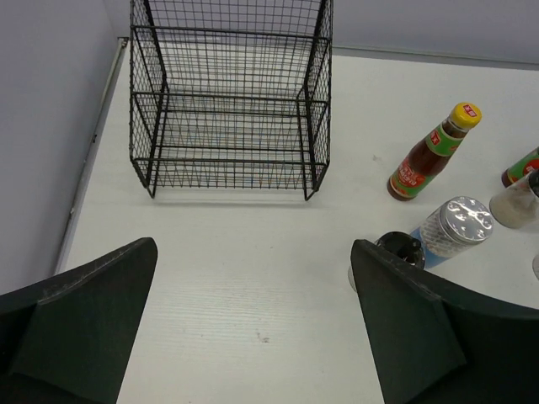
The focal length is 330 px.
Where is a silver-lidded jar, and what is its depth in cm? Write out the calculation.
Position in the image: (461, 223)
Edge pixels: (441, 206), (462, 250)
Size in the image = √((462 − 441)² + (250 − 206)²) = 49 px
Physical size ≈ 5.5 cm
Distance = focal length × physical size / size in the image = 330 × 5.5 / 49 = 37.0 cm
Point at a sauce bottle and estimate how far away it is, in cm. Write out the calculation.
Position in the image: (429, 156)
Edge pixels: (423, 140), (446, 163)
Size in the image = √((446 − 423)² + (163 − 140)²) = 33 px
Physical size ≈ 4.5 cm
Distance = focal length × physical size / size in the image = 330 × 4.5 / 33 = 45.0 cm
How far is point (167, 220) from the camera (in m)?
0.501
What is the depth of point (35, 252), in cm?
47.2
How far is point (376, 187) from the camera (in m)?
0.547
